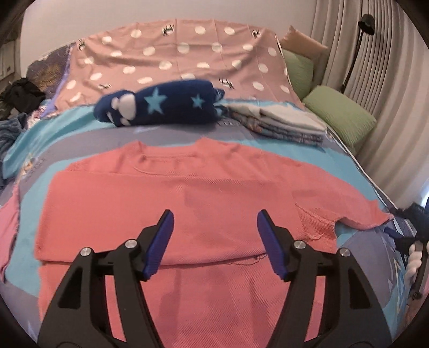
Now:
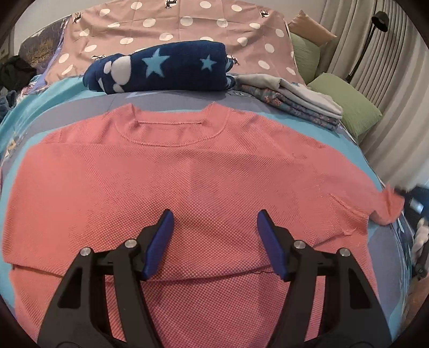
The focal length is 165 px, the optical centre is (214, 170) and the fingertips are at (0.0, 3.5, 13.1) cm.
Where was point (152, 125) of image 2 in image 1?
[156, 159]
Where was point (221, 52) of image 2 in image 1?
[209, 91]
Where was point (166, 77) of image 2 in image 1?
[165, 115]
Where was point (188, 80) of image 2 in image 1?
[183, 116]
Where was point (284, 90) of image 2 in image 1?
[265, 117]
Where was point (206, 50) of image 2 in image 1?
[195, 89]
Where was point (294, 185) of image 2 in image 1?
[266, 200]
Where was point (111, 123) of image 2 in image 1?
[124, 157]
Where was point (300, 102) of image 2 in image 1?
[281, 126]
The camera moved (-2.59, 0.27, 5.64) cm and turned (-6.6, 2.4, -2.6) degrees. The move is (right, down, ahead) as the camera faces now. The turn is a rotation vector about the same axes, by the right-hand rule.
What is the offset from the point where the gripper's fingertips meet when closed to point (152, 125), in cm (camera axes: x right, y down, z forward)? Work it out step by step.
Match in image 1: (156, 159)
Lens distortion: too large to triangulate
Depth by eye ~ 17.7 cm
Right of the camera ~ -7.1 cm
Down from the camera ~ -5.1 cm
From the fingertips = (right, down, depth) - fingertips = (-7.1, -5.1, 17.7) - (0.0, 3.5, 13.1) = (-7.1, -8.6, 4.6) cm
Would the fingertips close on that exact spot? no
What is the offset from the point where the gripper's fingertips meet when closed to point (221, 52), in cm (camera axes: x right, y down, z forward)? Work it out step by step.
Match in image 1: (209, 91)
Lens distortion: too large to triangulate
Depth by eye ~ 22.5 cm
Right of the camera ~ 1.2 cm
Down from the camera ~ -19.7 cm
From the fingertips = (right, down, depth) - fingertips = (1.2, -19.7, 22.5) - (0.0, 3.5, 13.1) = (1.2, -23.2, 9.4) cm
Would the fingertips close on that exact spot? no
